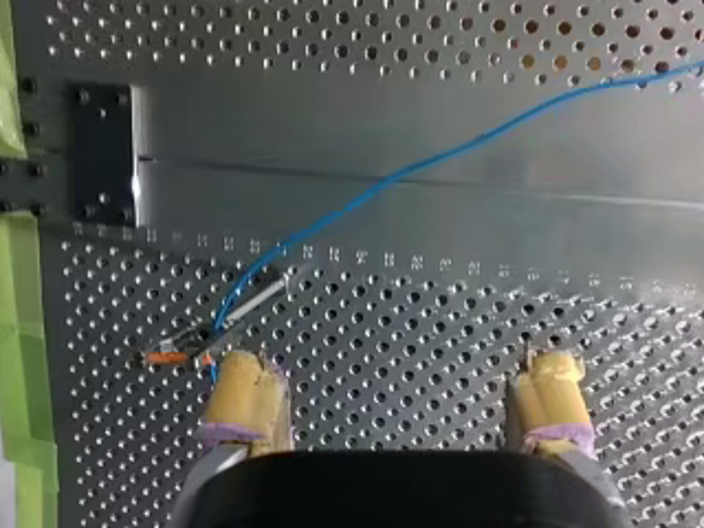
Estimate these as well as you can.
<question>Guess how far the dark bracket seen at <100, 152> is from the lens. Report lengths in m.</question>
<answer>around 0.480 m</answer>
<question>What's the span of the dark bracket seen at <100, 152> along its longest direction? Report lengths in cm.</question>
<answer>around 9.8 cm</answer>
